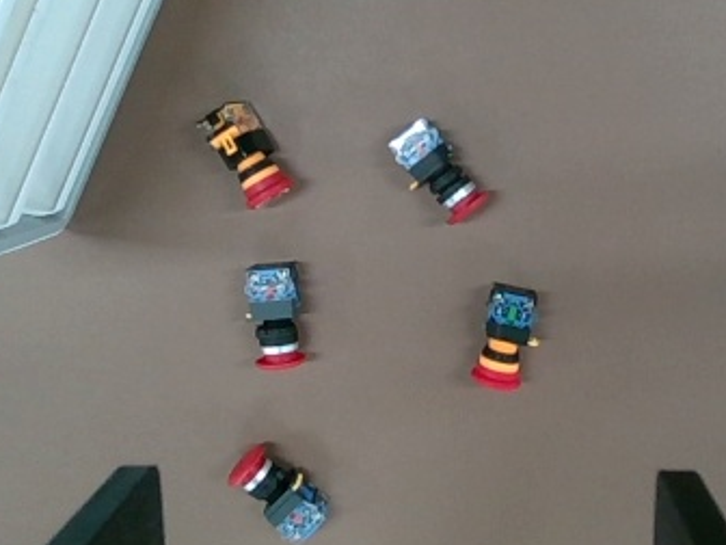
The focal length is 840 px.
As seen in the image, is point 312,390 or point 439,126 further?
point 312,390

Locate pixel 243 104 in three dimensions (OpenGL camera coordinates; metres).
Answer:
(-0.088, 0.125, -0.628)

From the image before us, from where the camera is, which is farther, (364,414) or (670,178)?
(364,414)

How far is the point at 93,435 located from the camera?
27.97 inches

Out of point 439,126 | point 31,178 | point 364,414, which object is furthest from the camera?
point 364,414

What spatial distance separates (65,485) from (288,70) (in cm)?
38.2

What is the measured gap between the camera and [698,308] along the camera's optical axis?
63.3 cm

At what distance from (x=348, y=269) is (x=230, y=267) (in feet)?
0.303

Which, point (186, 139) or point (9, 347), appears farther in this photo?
point (9, 347)

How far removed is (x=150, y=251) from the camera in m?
0.672

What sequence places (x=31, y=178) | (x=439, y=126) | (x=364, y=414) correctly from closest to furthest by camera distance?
(x=31, y=178)
(x=439, y=126)
(x=364, y=414)

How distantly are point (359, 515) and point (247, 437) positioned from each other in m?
0.111

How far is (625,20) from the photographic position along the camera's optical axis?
0.592 m

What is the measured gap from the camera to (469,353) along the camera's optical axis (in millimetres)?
661

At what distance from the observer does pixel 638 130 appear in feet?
1.996

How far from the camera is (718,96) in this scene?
1.954 ft

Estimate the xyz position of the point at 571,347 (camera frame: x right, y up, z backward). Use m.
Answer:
(0.164, -0.059, -0.651)

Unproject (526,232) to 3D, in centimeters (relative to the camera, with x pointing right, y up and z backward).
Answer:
(12.6, 3.1, -63.5)

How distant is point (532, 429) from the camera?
66.9cm

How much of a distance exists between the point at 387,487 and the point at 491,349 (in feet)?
0.495

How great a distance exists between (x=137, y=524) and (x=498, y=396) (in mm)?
538

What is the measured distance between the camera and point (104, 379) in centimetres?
69.9

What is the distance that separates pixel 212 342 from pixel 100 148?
17.3cm
